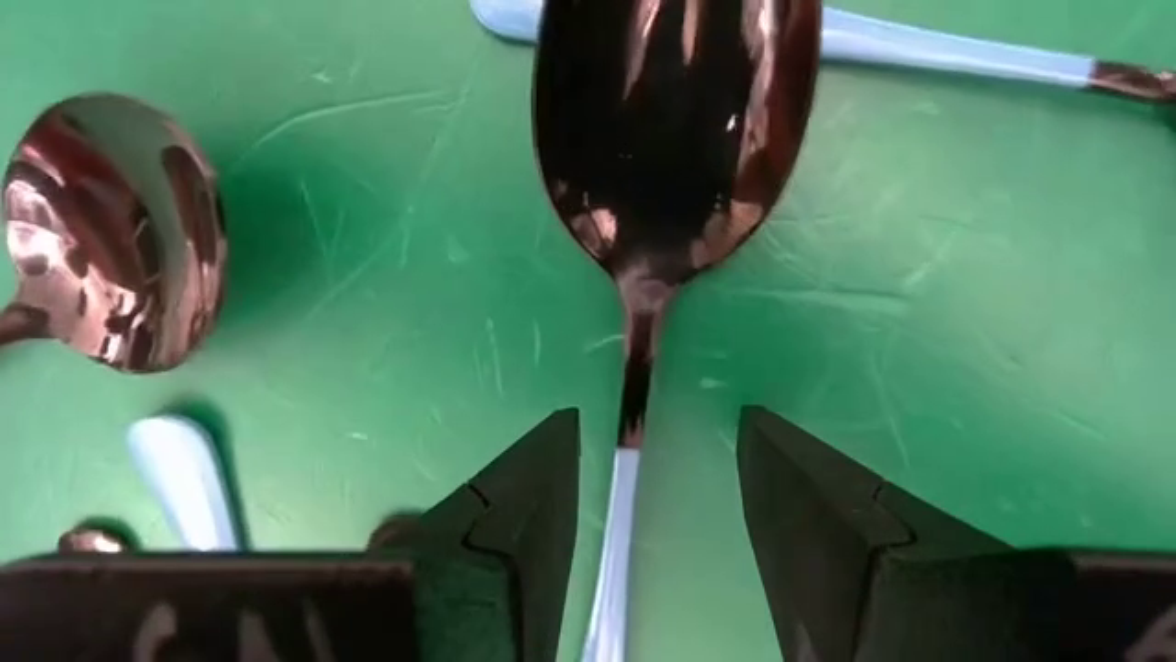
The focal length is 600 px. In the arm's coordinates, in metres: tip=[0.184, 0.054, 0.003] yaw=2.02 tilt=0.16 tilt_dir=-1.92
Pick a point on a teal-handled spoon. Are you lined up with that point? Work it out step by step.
Teal-handled spoon: pixel (671, 111)
Where the gripper would land: (652, 424)
Gap right in the picture ≈ 0.001 m
Gap up in the picture ≈ 0.055 m
Picture right, in the arm's axes = (cos(yaw), sin(yaw)) = (cos(2.02), sin(2.02)) = (-0.434, 0.901)
Picture up, in the arm's axes = (-sin(yaw), cos(yaw)) = (-0.901, -0.434)
Move = gap right · picture right + gap up · picture up = 0.001 · (-0.434, 0.901) + 0.055 · (-0.901, -0.434) = (-0.050, -0.023) m
Target = tip + move = (0.184, 0.054) + (-0.050, -0.023) = (0.134, 0.031) m
Distance to move = √((-0.050)² + (-0.023)²) = 0.055 m
Lined up (within 0.02 m)? 0.055 ≥ 0.02, so no
